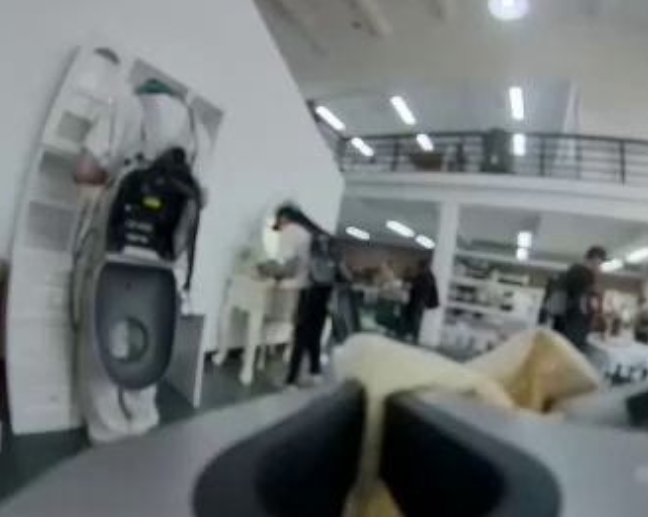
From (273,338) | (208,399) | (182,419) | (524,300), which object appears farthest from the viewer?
(524,300)

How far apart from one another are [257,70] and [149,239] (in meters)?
1.841

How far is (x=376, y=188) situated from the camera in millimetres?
5049

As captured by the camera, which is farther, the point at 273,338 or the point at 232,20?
the point at 273,338

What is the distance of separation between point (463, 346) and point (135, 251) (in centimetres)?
494.9

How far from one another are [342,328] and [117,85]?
1.941m

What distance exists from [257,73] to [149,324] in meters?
2.085

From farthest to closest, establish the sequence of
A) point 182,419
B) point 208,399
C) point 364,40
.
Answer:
point 364,40 → point 208,399 → point 182,419

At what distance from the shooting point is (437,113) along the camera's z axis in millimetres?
6370

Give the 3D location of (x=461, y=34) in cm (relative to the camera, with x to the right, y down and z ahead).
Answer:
(254.9, -433.2, 439.5)

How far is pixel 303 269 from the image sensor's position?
2.040 meters

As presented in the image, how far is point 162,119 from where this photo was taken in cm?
101.7

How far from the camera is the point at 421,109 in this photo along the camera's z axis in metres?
6.389

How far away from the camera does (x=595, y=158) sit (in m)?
3.223

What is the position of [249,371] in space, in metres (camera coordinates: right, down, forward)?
(-0.558, 0.845, 2.155)

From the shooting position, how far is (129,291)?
99.4 cm

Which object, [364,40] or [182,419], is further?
[364,40]

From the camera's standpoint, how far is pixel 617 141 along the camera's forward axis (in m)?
2.900

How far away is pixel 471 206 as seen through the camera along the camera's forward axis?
13.826 ft

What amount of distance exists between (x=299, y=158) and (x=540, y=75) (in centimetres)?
457.4

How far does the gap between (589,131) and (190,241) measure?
5584 mm

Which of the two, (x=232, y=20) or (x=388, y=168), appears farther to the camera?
(x=388, y=168)

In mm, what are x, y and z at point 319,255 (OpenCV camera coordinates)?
(-35, -20, 2050)
